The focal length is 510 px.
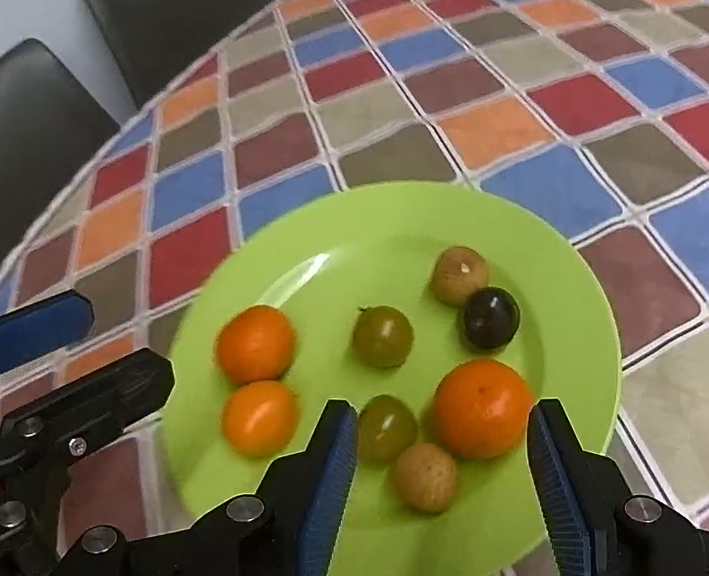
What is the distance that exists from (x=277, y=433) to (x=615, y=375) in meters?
0.147

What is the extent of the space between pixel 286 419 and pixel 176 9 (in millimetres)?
960

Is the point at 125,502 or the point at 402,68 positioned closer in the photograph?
the point at 125,502

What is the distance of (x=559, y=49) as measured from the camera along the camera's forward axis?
0.380 metres

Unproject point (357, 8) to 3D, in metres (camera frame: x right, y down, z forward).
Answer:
(-0.007, -0.321, 0.527)

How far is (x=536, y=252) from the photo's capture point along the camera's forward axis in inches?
9.47

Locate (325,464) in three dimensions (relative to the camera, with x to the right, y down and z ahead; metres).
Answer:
(-0.006, 0.034, 0.096)

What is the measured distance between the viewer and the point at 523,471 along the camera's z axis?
0.184 metres

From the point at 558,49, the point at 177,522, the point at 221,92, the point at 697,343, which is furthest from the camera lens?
the point at 221,92

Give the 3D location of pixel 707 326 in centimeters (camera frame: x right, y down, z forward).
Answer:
(17.3, 2.0, 20.7)

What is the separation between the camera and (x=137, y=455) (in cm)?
25.4

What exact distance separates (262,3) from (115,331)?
95.9cm

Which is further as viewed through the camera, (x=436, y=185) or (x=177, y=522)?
(x=436, y=185)

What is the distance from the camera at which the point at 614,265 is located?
0.797ft

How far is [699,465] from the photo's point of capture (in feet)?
0.566

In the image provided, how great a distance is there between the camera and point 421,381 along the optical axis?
9.11 inches

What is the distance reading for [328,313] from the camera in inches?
10.53

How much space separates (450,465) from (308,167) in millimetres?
242

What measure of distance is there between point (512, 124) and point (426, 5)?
25.5 centimetres

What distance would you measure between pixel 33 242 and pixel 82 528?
0.976 ft

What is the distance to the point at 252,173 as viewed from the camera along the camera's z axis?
373 mm

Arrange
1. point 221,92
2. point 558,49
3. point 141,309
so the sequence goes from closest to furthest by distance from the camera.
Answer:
point 141,309 < point 558,49 < point 221,92

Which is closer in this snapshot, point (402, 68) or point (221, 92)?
point (402, 68)
